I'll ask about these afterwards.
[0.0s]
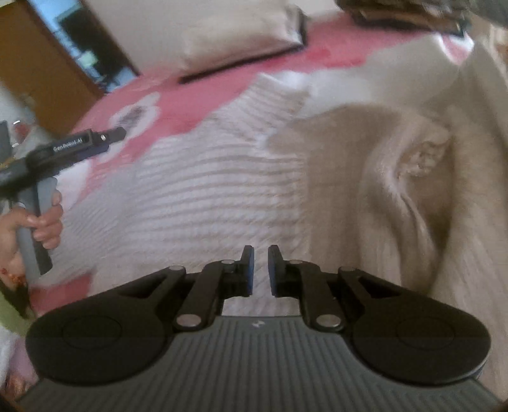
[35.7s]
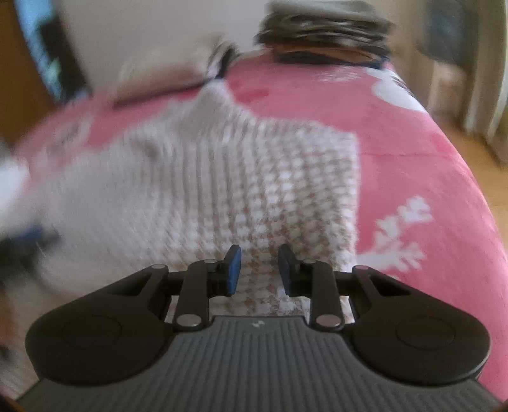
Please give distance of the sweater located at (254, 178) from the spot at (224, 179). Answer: 1.0 in
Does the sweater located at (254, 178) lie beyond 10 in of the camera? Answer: no
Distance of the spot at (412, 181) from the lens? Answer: 7.9 in
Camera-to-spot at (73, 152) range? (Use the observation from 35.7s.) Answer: 15.8 in
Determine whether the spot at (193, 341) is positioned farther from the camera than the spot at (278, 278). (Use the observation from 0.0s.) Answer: no
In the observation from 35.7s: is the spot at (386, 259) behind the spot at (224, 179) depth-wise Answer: no
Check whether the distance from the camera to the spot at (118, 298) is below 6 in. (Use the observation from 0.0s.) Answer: yes
